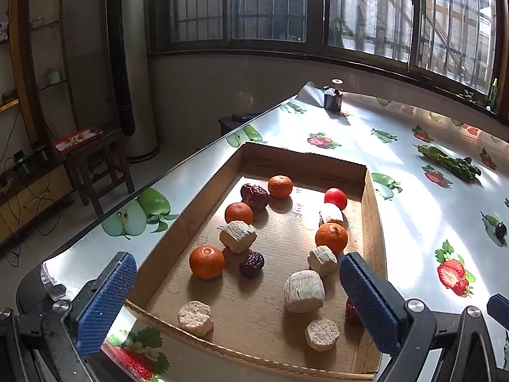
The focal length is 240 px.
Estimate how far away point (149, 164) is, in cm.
189.8
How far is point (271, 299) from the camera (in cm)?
20.1
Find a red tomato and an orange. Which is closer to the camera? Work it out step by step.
Red tomato: pixel (334, 195), depth: about 28.6 cm
Orange: pixel (205, 258), depth: about 21.2 cm
Depths: 21.2 < 28.6
Answer: orange
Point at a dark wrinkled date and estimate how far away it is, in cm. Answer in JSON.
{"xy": [253, 263], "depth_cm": 21.8}
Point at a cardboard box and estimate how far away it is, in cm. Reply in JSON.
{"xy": [255, 332], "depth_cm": 17.5}
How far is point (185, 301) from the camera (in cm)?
20.0
